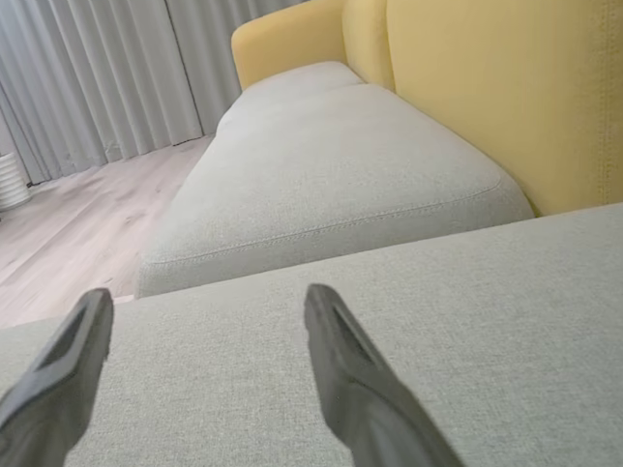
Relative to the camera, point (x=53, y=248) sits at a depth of 201.2 cm.
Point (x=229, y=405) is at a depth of 28.9 cm.
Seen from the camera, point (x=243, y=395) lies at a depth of 29.6 cm.
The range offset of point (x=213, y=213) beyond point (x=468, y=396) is 46.8 cm.
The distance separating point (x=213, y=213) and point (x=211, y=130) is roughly 328.7 cm.
